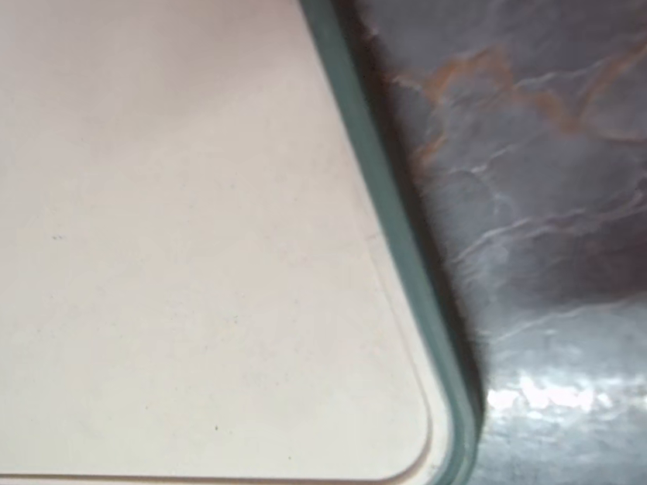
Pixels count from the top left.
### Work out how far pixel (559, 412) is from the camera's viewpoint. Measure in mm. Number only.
133

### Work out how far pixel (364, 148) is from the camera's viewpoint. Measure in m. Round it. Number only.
0.12

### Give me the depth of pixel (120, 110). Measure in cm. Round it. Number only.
14

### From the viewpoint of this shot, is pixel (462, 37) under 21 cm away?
Yes.

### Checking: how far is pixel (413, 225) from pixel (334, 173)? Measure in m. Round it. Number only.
0.02

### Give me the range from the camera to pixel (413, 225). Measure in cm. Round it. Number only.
13

